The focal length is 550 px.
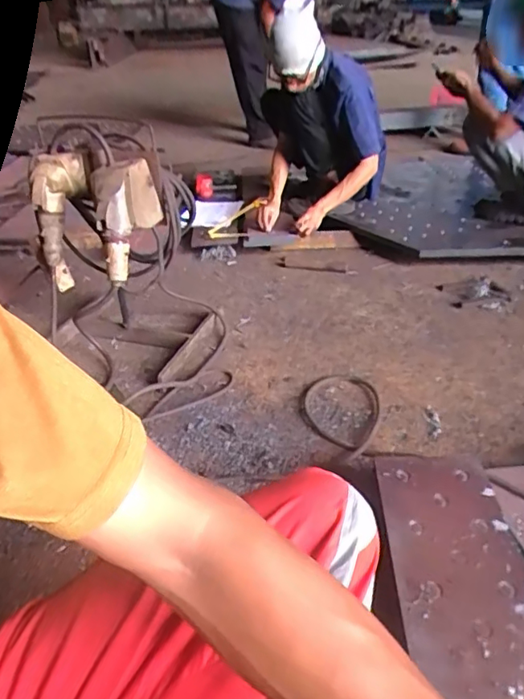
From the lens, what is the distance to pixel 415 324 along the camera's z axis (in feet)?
5.291

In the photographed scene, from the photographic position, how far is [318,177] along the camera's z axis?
221.9 cm

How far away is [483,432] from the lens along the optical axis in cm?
123.8

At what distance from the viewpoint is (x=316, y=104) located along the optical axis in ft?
6.668

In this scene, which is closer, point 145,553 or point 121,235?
point 145,553

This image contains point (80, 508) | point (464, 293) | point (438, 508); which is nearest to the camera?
point (80, 508)

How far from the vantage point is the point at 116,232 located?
123.7cm

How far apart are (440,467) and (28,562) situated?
744 mm

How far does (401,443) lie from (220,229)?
1.238m

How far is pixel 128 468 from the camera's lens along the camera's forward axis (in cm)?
30.0

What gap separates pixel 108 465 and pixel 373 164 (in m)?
1.884

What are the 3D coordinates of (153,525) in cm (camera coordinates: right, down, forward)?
(-6.1, 9.9, 31.1)

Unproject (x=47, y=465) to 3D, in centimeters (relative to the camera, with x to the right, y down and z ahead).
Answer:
(-10.8, 5.8, 27.8)

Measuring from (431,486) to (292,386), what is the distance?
53.4 cm

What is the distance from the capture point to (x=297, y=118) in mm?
2094

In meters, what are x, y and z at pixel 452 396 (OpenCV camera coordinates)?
(0.456, 0.113, 1.331)

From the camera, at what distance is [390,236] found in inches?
81.91

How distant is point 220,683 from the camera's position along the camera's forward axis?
442 mm

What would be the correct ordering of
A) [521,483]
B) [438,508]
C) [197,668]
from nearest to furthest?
[197,668], [438,508], [521,483]

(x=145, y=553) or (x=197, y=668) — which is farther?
(x=197, y=668)

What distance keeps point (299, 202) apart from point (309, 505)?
1.952 m

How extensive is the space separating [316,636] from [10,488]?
0.591ft

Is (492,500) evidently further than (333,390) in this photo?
No
